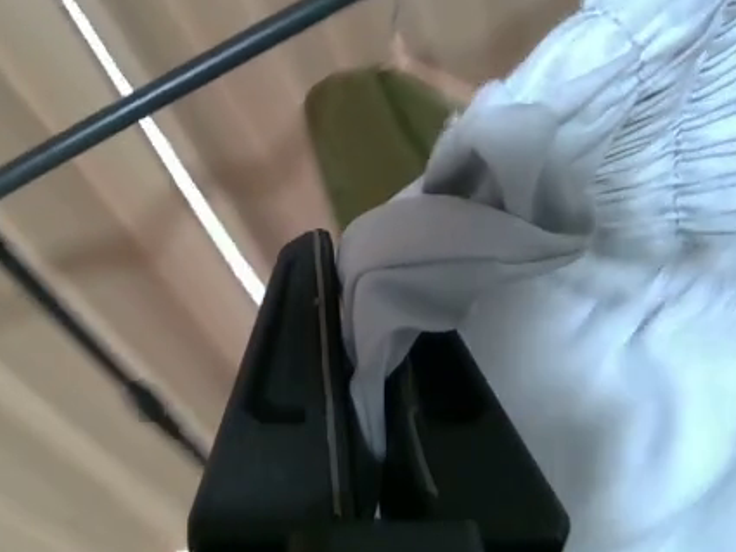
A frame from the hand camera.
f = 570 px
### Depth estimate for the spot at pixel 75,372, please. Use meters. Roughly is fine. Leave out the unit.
0.76

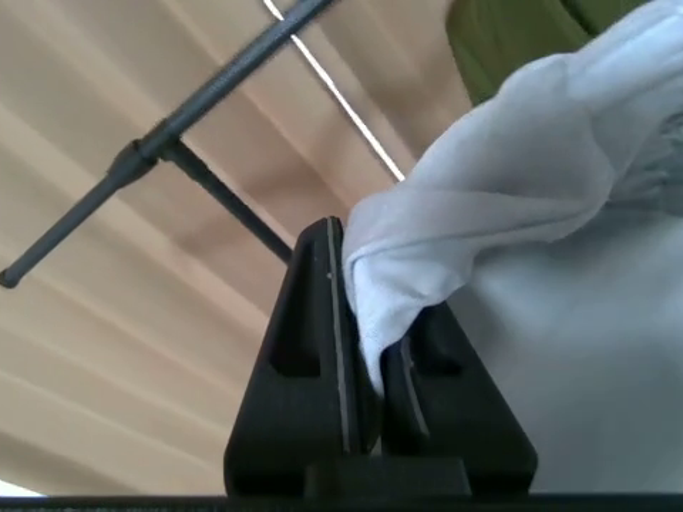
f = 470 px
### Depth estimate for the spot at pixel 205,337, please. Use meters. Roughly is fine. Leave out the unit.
0.91

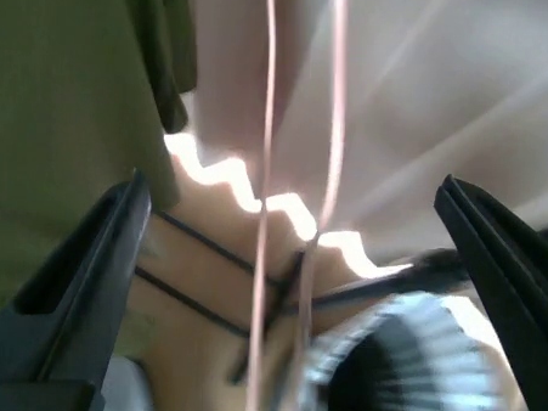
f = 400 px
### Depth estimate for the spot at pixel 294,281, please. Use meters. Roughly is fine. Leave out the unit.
1.01

